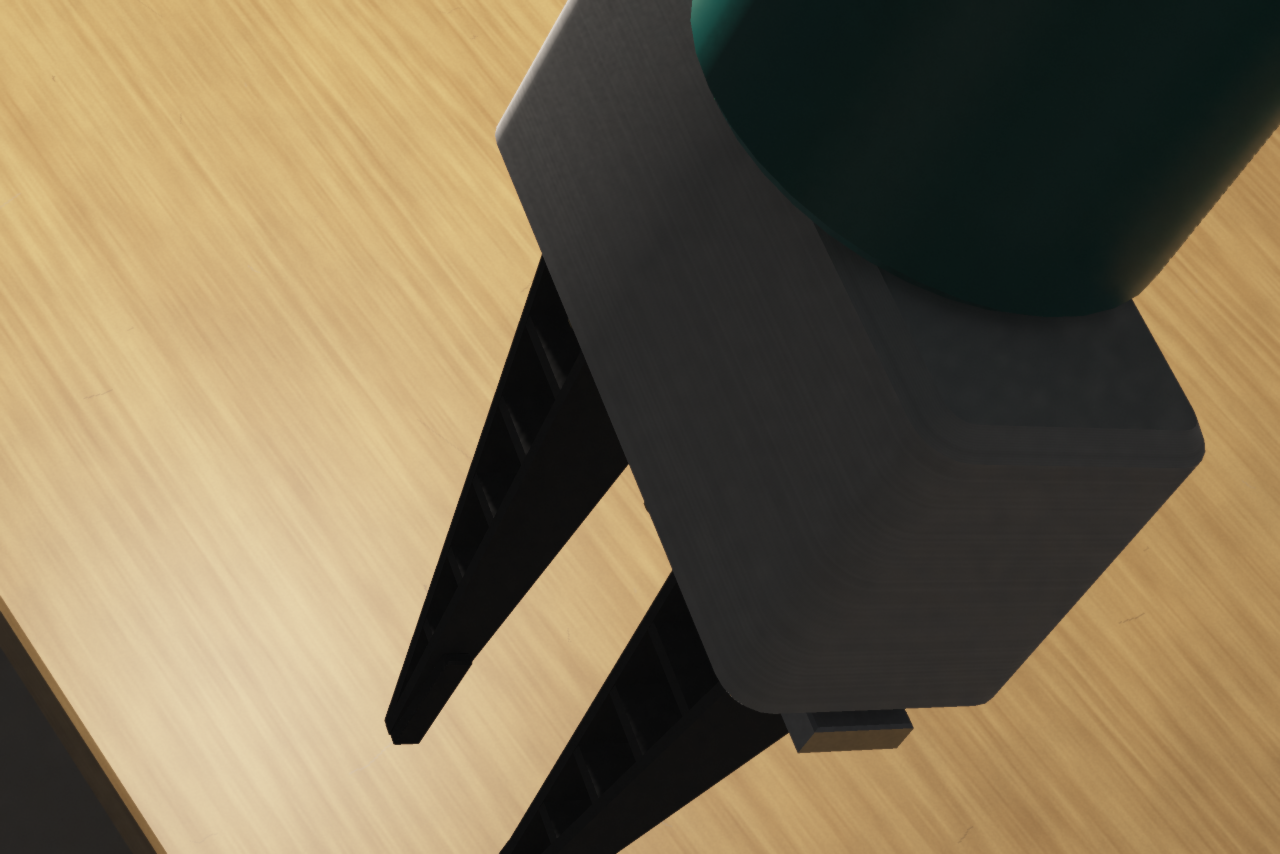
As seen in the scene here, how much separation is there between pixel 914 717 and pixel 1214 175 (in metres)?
0.52

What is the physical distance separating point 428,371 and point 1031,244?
572mm

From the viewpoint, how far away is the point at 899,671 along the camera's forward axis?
385mm

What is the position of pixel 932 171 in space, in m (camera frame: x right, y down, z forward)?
(0.035, -0.031, 0.346)

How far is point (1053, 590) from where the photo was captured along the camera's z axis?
0.38 metres

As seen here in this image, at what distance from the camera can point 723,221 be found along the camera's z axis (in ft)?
1.26

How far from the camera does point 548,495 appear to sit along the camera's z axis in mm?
463

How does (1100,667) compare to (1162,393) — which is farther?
(1100,667)

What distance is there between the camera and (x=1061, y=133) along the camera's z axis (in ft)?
1.11

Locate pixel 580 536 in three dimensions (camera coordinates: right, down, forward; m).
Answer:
(-0.018, 0.034, 0.884)

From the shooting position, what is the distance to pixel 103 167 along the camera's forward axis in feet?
3.10

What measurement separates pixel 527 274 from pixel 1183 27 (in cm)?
61.9

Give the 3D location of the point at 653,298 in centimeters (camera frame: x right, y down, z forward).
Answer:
(0.2, -1.8, 39.8)

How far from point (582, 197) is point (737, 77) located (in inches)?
2.35

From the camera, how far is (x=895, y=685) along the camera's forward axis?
1.274ft

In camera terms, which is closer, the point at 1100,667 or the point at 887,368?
the point at 887,368

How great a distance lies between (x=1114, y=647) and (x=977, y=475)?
54.7 centimetres

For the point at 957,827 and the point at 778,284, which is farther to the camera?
the point at 957,827

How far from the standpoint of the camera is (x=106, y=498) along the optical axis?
2.860 feet

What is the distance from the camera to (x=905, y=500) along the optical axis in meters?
0.35

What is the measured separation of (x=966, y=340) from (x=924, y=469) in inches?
0.76
